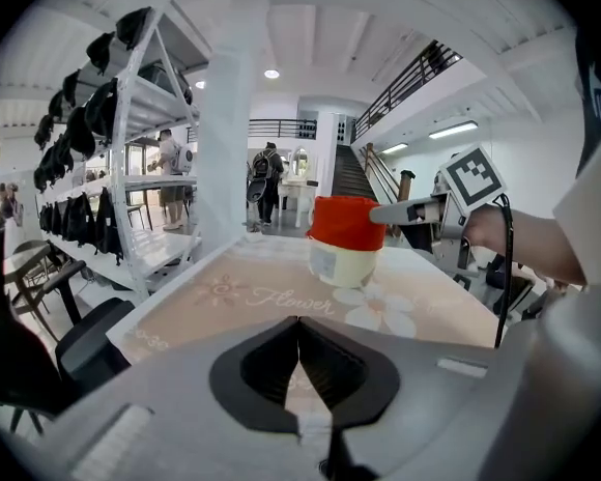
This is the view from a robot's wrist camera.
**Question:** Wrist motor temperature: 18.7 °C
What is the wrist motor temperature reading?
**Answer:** 18.7 °C

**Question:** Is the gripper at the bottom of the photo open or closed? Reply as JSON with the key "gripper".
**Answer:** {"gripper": "closed"}

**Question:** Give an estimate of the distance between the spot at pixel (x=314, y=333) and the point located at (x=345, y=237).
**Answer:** 249 millimeters

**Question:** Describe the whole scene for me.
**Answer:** A gripper with black fingers points toward a table with a floral-patterned cover, where a cream-coloured object with a red-orange top stands near another gripper that carries a square black-and-white marker. On the left is a white metal rack hung with black items. Behind the table is a bright, white-walled room with a staircase, railings and a few people.

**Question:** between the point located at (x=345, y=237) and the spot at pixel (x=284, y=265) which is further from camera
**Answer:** the spot at pixel (x=284, y=265)

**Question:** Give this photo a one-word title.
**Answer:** Workshop

